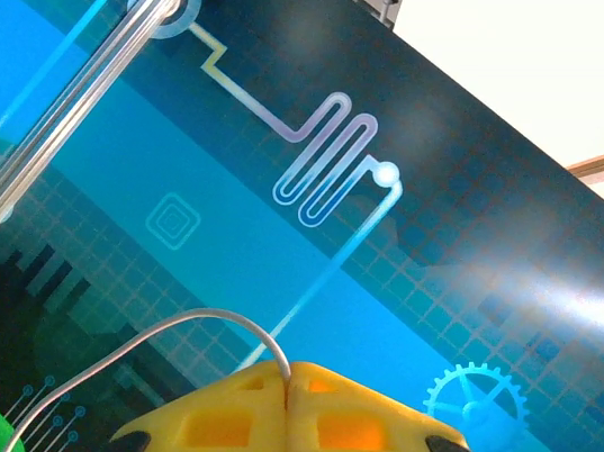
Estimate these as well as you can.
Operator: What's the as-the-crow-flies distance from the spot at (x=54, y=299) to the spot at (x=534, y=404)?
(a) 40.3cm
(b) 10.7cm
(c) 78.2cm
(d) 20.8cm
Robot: c
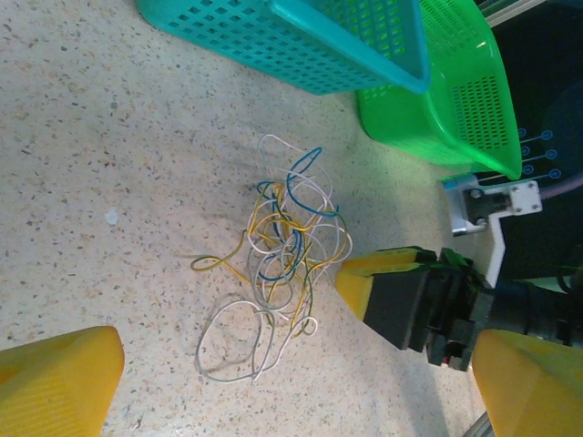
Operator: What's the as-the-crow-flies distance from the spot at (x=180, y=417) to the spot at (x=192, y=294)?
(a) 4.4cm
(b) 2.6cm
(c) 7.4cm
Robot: c
